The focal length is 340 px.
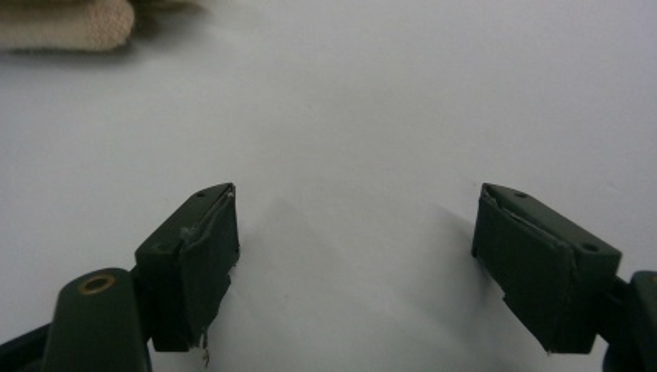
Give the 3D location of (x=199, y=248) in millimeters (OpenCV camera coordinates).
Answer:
(-25, 12, 65)

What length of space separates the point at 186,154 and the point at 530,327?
4.56 inches

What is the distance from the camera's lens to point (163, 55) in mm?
149

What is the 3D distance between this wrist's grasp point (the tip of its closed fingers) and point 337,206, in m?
0.006

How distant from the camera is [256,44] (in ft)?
0.501

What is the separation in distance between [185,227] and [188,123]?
78 mm

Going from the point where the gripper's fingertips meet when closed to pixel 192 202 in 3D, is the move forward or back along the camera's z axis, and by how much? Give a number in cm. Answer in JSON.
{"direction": "back", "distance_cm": 3.5}

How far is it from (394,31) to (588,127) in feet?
0.295

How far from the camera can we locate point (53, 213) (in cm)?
11.2

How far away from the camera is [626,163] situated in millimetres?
123

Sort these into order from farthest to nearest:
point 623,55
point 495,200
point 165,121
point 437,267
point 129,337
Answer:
point 623,55 → point 165,121 → point 437,267 → point 495,200 → point 129,337

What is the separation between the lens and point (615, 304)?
0.055 m

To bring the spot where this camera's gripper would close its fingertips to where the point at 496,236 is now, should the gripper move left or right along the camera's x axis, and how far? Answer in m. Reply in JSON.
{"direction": "right", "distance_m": 0.031}

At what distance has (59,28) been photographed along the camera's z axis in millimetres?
137

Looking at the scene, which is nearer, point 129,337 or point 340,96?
point 129,337

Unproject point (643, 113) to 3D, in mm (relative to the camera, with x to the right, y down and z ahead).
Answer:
(127, -29, 134)

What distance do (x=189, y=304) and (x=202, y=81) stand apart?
0.106 metres

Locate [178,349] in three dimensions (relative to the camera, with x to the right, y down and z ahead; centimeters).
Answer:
(-2.8, 3.1, 6.2)

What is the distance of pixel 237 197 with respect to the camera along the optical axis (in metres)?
0.114

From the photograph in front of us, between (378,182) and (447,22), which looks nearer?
(378,182)

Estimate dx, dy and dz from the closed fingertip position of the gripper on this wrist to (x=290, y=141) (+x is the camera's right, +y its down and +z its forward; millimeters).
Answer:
(-23, -23, 14)

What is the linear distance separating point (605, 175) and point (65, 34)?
0.217 metres

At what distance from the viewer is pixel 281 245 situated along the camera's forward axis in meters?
0.107

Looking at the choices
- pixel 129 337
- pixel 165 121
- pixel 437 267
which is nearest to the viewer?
pixel 129 337

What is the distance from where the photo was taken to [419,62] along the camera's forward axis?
14.7 cm

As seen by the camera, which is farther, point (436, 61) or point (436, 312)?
point (436, 61)

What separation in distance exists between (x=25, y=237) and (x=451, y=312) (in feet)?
0.445
